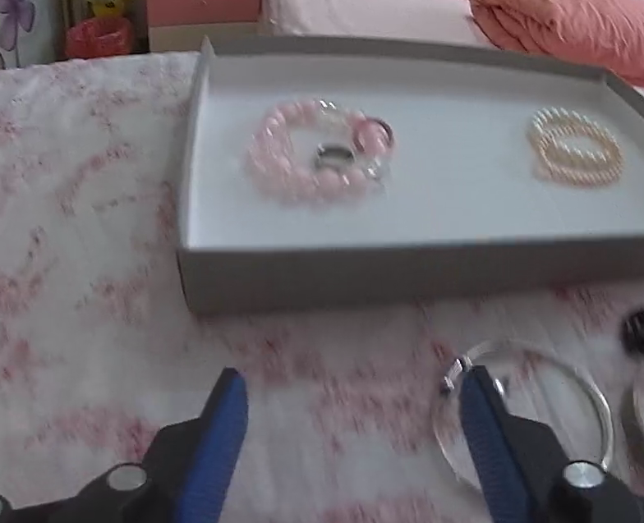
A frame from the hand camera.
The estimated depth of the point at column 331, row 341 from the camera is 18.7 cm.
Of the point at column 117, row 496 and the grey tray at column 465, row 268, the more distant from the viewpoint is the grey tray at column 465, row 268.
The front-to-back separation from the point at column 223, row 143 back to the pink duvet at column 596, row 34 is 73.6 cm.
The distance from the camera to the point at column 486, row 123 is 31.7 cm.
